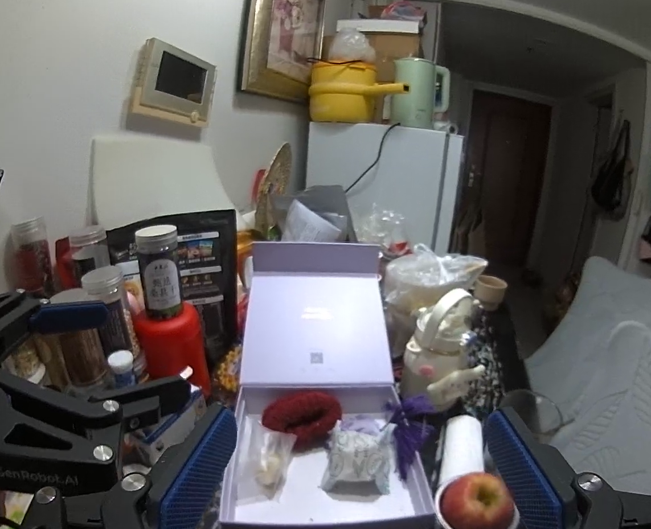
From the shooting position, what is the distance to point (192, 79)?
25.32 inches

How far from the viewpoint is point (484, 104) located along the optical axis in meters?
3.30

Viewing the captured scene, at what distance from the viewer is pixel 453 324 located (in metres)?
0.46

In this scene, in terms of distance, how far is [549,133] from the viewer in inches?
120.60

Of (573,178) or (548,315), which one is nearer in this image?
(548,315)

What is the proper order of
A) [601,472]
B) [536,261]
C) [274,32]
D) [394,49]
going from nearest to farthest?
[601,472], [274,32], [394,49], [536,261]

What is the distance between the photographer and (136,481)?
0.246 feet

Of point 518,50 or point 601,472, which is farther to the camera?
point 518,50

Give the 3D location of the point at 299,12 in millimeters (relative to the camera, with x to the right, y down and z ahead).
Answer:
(-108, -838, 943)

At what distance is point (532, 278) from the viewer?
3227 millimetres

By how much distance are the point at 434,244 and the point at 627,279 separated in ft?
2.10

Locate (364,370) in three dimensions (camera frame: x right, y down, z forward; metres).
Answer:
(0.056, 0.155, 0.494)

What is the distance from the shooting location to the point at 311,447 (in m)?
0.43

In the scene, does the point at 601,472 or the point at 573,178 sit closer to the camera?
the point at 601,472

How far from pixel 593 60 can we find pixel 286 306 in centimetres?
254.6

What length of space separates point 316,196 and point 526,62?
8.586ft

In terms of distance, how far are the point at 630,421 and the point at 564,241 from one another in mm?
3118

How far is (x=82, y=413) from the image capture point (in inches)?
3.82

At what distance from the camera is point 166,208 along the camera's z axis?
2.139 feet

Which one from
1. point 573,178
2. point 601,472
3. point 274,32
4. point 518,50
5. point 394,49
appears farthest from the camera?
point 573,178

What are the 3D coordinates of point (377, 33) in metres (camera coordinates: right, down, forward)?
(0.169, -0.896, 1.126)

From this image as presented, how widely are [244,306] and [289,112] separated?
0.81m

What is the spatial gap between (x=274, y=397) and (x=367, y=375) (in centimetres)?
14.0
